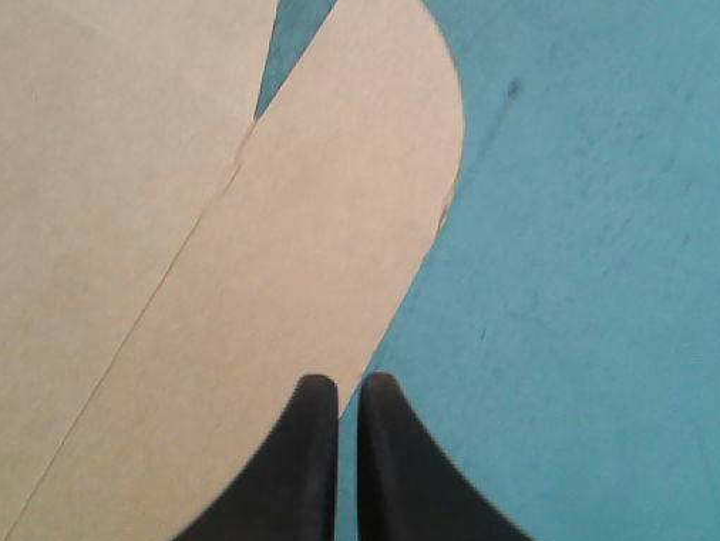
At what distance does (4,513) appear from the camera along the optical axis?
0.28 meters

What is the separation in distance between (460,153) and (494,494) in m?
0.16

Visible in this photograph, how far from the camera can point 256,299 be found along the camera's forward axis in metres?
0.31

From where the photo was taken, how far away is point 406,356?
0.32 m

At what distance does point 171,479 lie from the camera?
0.29 metres

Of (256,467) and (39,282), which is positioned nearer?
(256,467)

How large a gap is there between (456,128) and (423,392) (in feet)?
0.41

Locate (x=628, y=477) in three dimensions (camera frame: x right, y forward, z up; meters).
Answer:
(0.122, 0.333, -0.094)

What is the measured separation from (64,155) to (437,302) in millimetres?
176

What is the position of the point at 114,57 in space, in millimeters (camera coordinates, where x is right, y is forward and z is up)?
(-108, 304, 94)

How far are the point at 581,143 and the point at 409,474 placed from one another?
28.9 centimetres

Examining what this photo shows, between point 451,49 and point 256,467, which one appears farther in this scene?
point 451,49

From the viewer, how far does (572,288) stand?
336mm

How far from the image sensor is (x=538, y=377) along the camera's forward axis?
1.080 ft

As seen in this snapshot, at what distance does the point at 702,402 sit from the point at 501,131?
0.520 ft

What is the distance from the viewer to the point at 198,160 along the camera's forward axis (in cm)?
30.8

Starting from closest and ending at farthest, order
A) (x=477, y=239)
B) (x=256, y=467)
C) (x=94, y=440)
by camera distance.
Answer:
(x=256, y=467) → (x=94, y=440) → (x=477, y=239)

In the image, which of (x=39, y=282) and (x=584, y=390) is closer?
(x=39, y=282)

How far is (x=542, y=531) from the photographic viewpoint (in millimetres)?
323

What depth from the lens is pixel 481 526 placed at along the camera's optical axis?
7.7 centimetres

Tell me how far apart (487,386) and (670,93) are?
173mm

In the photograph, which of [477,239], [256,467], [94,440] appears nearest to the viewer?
[256,467]

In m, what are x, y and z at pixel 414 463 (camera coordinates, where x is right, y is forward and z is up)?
(0.007, 0.090, -0.024)
